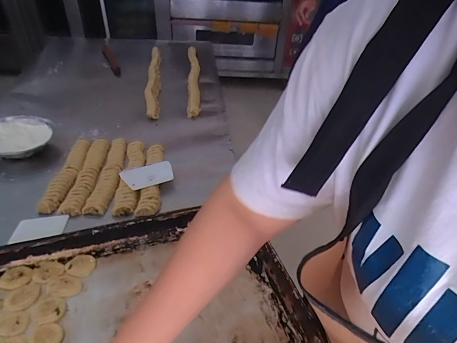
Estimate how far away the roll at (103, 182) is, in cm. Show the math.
Edges: (123, 138), (89, 215)
Real size ≈ 22.3 cm
Size in pixels = sqrt((123 - 89)^2 + (215 - 138)^2) = 84 px
Focal length ≈ 320 px
Distance = focal length * real size / size in pixels = 320 * 22.3 / 84 = 85.0 cm
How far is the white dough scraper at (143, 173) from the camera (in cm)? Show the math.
Edges: (121, 179), (171, 167)
Real size ≈ 13.4 cm
Size in pixels = sqrt((171 - 121)^2 + (179 - 167)^2) = 51 px
Distance = focal length * real size / size in pixels = 320 * 13.4 / 51 = 84.1 cm
